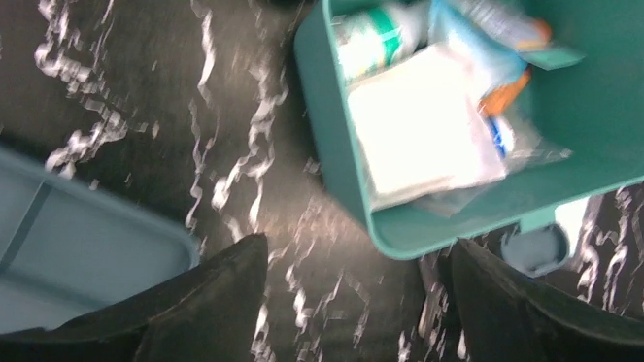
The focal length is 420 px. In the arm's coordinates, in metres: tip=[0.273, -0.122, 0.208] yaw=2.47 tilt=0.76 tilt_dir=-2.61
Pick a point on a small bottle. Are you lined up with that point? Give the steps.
Small bottle: pixel (378, 35)
Spot straight below the gripper: (282, 175)
Offset right in the picture ≈ 0.061 m
Offset up in the picture ≈ 0.100 m
Picture right, in the arm's axes = (cos(yaw), sin(yaw)) = (cos(2.47), sin(2.47)) = (-0.783, 0.622)
Picture up, in the arm's axes = (-sin(yaw), cos(yaw)) = (-0.622, -0.783)
Move = offset right × picture right + offset up × picture up = 0.061 × (-0.783, 0.622) + 0.100 × (-0.622, -0.783) = (-0.110, -0.040) m
Target = tip + move = (0.273, -0.122) + (-0.110, -0.040) = (0.163, -0.162) m
Distance to move = √((-0.110)² + (-0.040)²) = 0.117 m
Lined up (within 0.02 m)? 0.117 ≥ 0.02, so no
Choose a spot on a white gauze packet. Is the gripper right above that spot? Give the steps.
White gauze packet: pixel (422, 122)
Spot straight below the gripper: (282, 175)
Offset right in the picture ≈ 0.086 m
Offset up in the picture ≈ 0.041 m
Picture right, in the arm's axes = (cos(yaw), sin(yaw)) = (cos(2.47), sin(2.47)) = (-0.783, 0.622)
Picture up, in the arm's axes = (-sin(yaw), cos(yaw)) = (-0.622, -0.783)
Move = offset right × picture right + offset up × picture up = 0.086 × (-0.783, 0.622) + 0.041 × (-0.622, -0.783) = (-0.093, 0.021) m
Target = tip + move = (0.273, -0.122) + (-0.093, 0.021) = (0.180, -0.101) m
Distance to move = √((-0.093)² + 0.021²) = 0.095 m
Lined up (within 0.02 m)? 0.095 ≥ 0.02, so no
